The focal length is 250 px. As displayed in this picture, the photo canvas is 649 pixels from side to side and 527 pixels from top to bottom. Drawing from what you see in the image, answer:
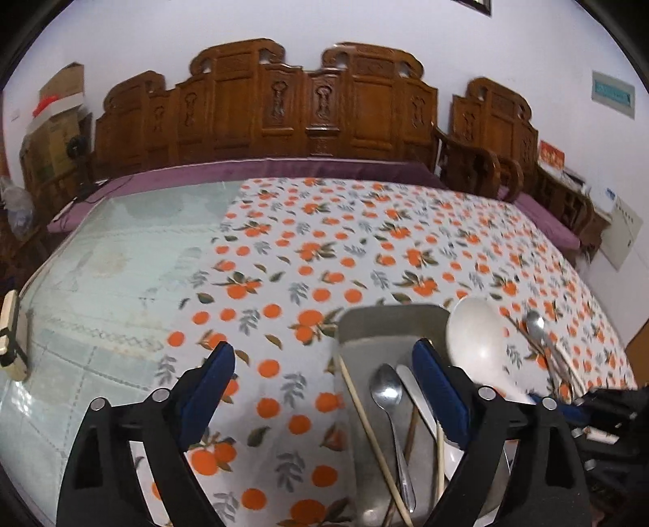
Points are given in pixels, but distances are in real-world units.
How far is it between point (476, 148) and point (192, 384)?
3.346 ft

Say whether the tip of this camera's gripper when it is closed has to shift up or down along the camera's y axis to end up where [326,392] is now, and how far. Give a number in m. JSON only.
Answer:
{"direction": "down", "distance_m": 0.075}

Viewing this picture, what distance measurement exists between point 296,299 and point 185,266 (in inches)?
7.37

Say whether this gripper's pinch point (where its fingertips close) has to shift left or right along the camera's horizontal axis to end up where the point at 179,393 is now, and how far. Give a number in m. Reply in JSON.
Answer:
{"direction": "left", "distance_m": 0.049}

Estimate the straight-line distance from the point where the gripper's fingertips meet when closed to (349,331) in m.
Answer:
0.12

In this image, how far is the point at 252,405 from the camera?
7.93 inches

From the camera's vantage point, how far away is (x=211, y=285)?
0.31 meters

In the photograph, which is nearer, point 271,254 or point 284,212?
point 271,254

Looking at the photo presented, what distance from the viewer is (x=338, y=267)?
35.0 cm

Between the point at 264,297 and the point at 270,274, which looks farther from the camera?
the point at 270,274

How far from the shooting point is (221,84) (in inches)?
35.96

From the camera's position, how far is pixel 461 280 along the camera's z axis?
345 mm

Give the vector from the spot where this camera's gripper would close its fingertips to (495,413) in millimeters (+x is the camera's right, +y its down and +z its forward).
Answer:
(54, 9, -75)

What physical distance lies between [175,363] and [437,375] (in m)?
0.25

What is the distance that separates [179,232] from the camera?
1.339 ft

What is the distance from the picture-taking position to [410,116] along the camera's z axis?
3.369 ft

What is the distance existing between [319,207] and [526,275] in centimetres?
43.6

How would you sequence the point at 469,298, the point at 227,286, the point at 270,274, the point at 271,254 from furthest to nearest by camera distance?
the point at 271,254 > the point at 270,274 > the point at 227,286 > the point at 469,298

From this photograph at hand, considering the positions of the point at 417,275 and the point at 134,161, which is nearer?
the point at 417,275

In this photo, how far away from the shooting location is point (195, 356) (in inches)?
9.16

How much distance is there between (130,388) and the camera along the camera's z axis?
0.19 m

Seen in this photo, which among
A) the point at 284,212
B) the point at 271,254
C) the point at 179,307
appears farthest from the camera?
the point at 284,212

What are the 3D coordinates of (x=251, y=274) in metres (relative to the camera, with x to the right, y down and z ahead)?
(-0.099, -0.002, 0.332)

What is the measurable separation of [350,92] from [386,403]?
1.28 meters

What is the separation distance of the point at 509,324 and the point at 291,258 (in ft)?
1.10

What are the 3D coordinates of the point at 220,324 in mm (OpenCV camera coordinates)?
(-119, 56, 267)

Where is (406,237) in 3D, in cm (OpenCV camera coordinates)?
(14.4, -6.7, 41.9)
